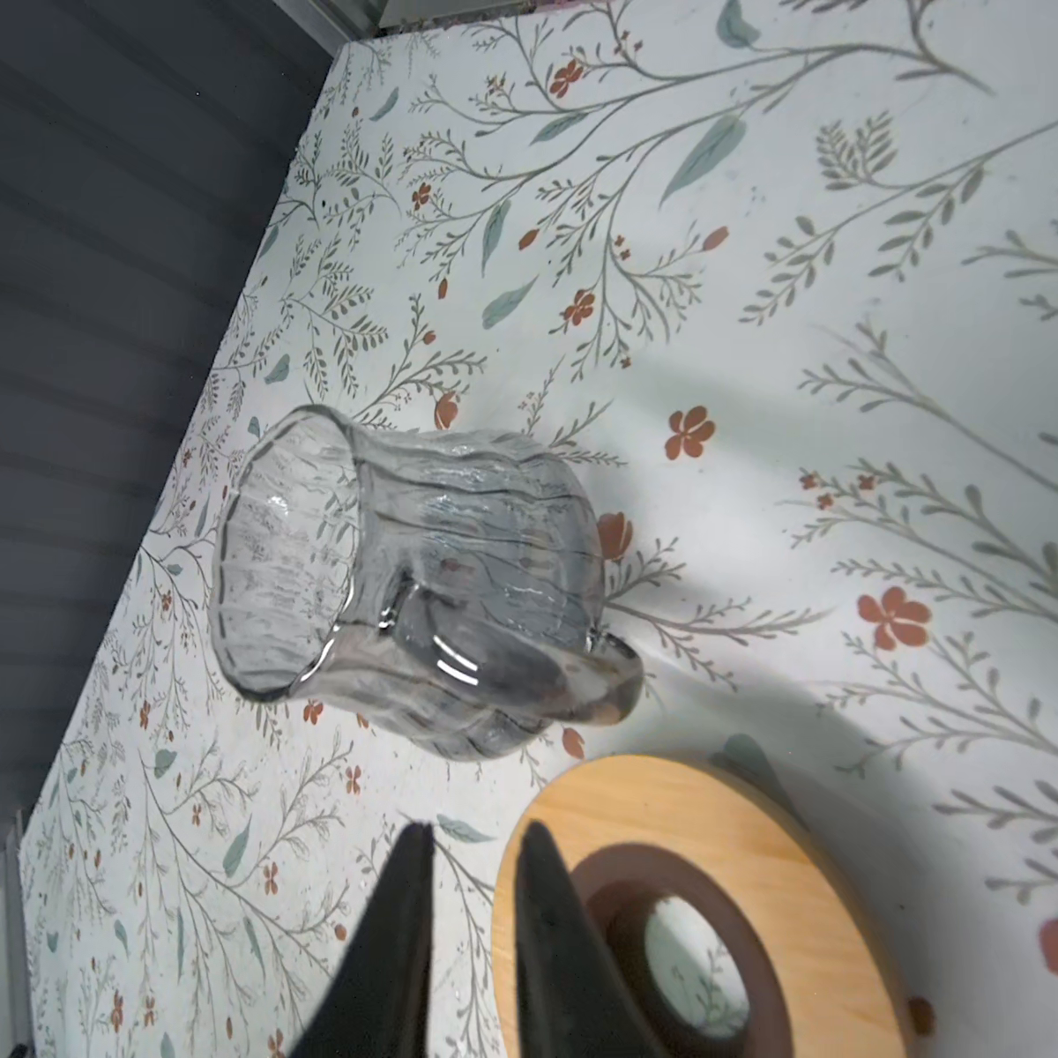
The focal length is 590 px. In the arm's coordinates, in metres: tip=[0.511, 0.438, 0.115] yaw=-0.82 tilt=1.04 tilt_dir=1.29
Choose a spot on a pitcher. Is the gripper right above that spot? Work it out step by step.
Pitcher: at (407, 582)
Going straight down, the gripper lands at: (666, 818)
Error right in the image: about -0.031 m
Error up in the image: about 0.050 m
Image right, in the arm's axes = (cos(yaw), sin(yaw)) = (cos(-0.82), sin(-0.82)) = (0.682, -0.731)
Image up, in the arm's axes = (-sin(yaw), cos(yaw)) = (0.731, 0.682)
Move = error right * image right + error up * image up = -0.031 * (0.682, -0.731) + 0.050 * (0.731, 0.682) = (0.015, 0.057) m
New position = tip + move = (0.511, 0.438) + (0.015, 0.057) = (0.526, 0.495) m
Length of the move = sqrt(0.015^2 + 0.057^2) = 0.059 m
Lined up (within 0.02 m)? 0.059 >= 0.02, so no
